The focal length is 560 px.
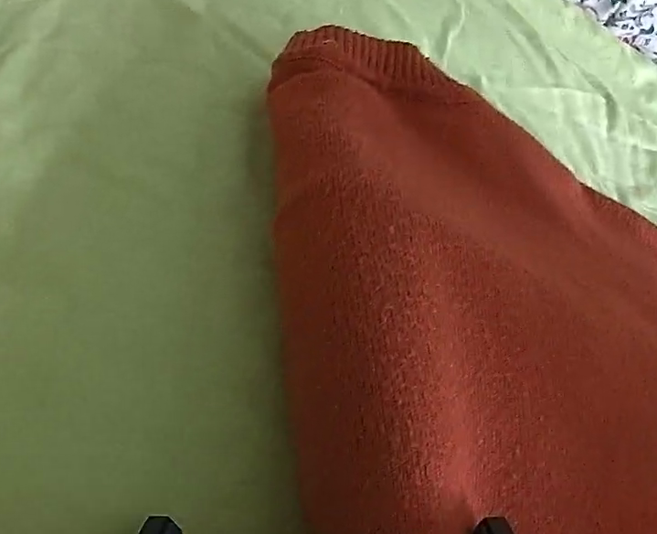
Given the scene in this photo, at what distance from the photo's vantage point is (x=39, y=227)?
0.496 ft

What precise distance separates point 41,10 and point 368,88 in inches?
6.23

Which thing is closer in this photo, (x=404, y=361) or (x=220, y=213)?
(x=404, y=361)

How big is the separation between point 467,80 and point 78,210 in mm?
256

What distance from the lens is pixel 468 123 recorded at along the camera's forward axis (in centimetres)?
22.0

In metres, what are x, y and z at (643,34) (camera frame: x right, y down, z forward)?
(0.324, -0.262, 0.487)

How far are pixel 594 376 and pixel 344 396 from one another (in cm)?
8.4

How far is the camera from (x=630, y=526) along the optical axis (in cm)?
12.8

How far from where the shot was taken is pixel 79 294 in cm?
14.2

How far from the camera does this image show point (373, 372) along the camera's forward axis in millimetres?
118

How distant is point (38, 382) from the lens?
121 mm

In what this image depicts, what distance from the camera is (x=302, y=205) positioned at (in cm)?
15.9

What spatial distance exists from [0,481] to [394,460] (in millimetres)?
87

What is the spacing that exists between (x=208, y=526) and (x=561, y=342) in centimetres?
11.1

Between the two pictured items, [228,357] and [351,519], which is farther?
[228,357]

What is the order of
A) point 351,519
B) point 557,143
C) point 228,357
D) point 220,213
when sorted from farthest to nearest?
point 557,143 → point 220,213 → point 228,357 → point 351,519

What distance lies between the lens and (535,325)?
15.4cm

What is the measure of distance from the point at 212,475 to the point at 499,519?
67 millimetres

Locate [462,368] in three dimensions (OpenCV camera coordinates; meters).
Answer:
(0.032, 0.023, 0.129)

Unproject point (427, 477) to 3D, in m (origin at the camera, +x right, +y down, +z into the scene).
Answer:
(0.020, 0.041, 0.103)

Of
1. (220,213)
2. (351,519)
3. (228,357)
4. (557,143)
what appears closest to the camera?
(351,519)

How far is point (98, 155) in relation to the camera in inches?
7.04

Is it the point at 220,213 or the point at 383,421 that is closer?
the point at 383,421
